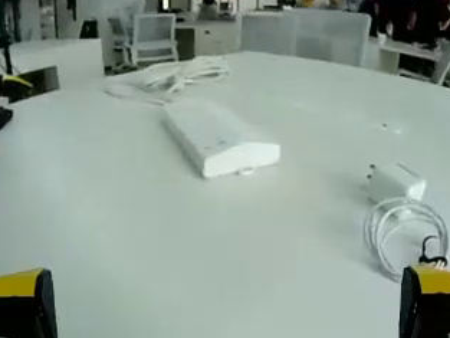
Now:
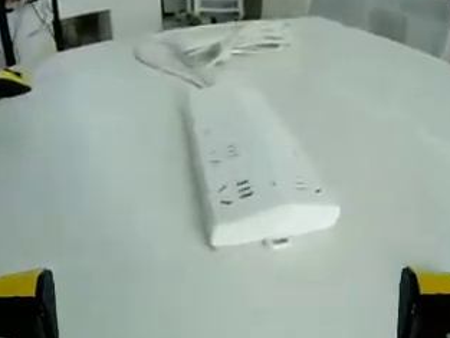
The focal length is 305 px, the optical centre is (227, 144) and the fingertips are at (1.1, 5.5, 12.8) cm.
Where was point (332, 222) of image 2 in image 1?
[278, 157]
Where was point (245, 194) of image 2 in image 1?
[221, 143]
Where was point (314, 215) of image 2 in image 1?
[266, 151]
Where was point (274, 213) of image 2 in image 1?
[241, 149]
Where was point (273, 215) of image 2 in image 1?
[241, 150]
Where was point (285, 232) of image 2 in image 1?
[250, 163]
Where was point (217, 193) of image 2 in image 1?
[202, 145]
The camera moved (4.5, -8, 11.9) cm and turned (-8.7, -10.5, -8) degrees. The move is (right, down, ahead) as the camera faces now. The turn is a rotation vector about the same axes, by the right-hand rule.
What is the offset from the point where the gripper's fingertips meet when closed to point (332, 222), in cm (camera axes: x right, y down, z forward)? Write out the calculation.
In image 1: (278, 157)
Lens distortion: small
With the camera's turn undone = (278, 157) rotated by (8.7, 10.5, 8) degrees = (339, 121)
Shift in y = 121 - 222 = -101 px
Pixels from centre = 121 - 144 = -23 px
Depth = (focal length * move down - pixels from centre * move ahead) / shift = (305 * (-8) - (-23) * 11.9) / (-101) = (-2440 - (-273.7)) / (-101) = -2166.3 / (-101) = 21.4 cm
Right of the camera ~ 7.9 cm
Down from the camera ~ 5.9 cm
Offset = (right, down, depth) - fingertips = (7.9, 5.9, 21.4) - (1.1, 5.5, 12.8) = (6.8, 0.4, 8.6) cm
Would closing now pinch that exact spot? no
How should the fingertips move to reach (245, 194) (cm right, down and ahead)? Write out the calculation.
In image 1: (221, 143)
Lens distortion: small
With the camera's turn undone = (221, 143) rotated by (8.7, 10.5, 8) degrees = (281, 99)
Shift in y = 99 - 194 = -95 px
Pixels from centre = 99 - 144 = -45 px
Depth = (focal length * move down - pixels from centre * move ahead) / shift = (305 * (-8) - (-45) * 11.9) / (-95) = (-2440 - (-535.5)) / (-95) = -1904.5 / (-95) = 20.0 cm
Right of the camera = (x - centre x) * depth / focal length = (245 - 227) * 20.0 / 305 = 1.2 cm
Down from the camera = (y - centre y) * depth / focal length = (194 - 144) * 20.0 / 305 = 3.3 cm
Offset = (right, down, depth) - fingertips = (1.2, 3.3, 20.0) - (1.1, 5.5, 12.8) = (0.1, -2.2, 7.2) cm
Would closing now pinch that exact spot? no
